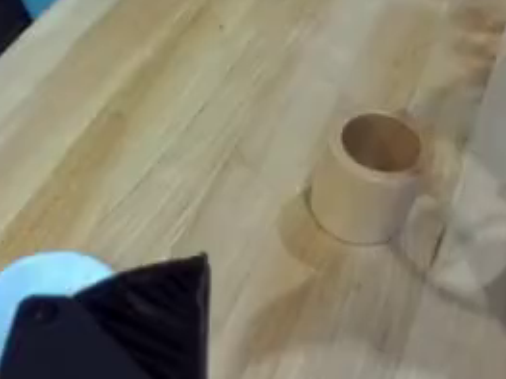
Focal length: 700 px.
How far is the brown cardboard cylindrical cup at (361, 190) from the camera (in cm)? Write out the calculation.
Real span ≈ 7.6 cm
Edges: (339, 239), (396, 117)
Span in the image = √((396 - 339)² + (239 - 117)²) = 135 px
Distance from the camera = focal length · real span / span in the image = 700 · 7.6 / 135 = 39.4 cm
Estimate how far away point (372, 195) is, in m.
0.373
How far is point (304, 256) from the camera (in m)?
0.403
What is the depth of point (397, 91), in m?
0.491
